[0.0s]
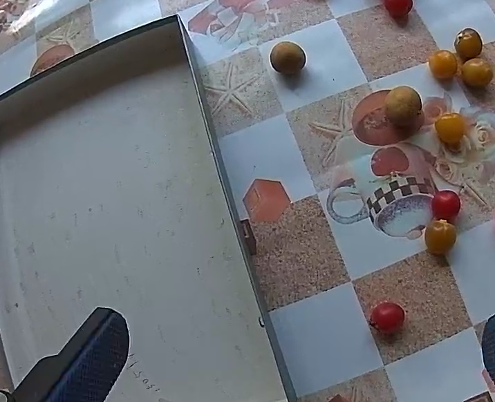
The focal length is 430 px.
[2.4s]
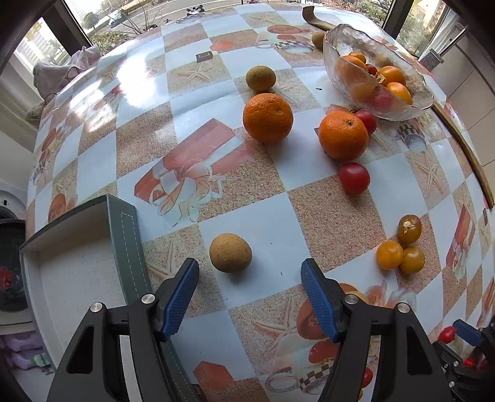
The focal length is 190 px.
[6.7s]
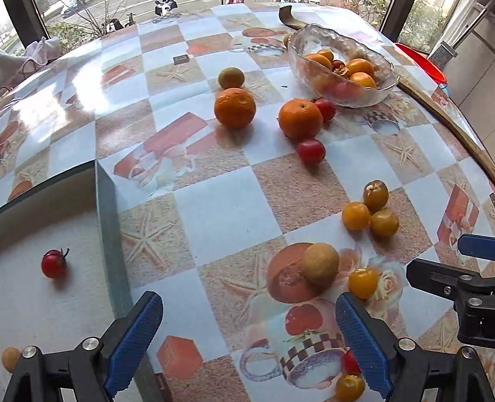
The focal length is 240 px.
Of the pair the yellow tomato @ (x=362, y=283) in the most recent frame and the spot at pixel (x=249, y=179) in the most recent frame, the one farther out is the spot at pixel (x=249, y=179) in the most recent frame.
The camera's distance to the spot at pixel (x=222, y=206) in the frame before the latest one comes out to 13 centimetres.
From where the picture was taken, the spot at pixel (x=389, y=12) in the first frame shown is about 30 centimetres away.
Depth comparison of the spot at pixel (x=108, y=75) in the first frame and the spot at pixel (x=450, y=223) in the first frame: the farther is the spot at pixel (x=108, y=75) in the first frame.
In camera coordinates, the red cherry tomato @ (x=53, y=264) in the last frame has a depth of 13 centimetres.
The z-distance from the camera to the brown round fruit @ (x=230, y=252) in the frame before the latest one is 11 centimetres.
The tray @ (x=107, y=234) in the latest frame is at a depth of 14 centimetres.
